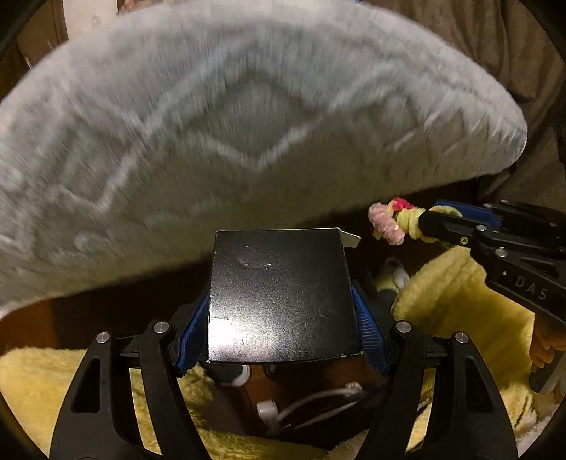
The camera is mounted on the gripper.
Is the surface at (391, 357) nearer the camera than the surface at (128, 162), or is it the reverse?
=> The surface at (391, 357).
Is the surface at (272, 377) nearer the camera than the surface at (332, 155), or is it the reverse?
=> The surface at (332, 155).
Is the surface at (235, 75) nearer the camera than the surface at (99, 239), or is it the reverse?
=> The surface at (235, 75).
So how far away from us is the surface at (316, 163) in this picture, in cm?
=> 13.5 cm.
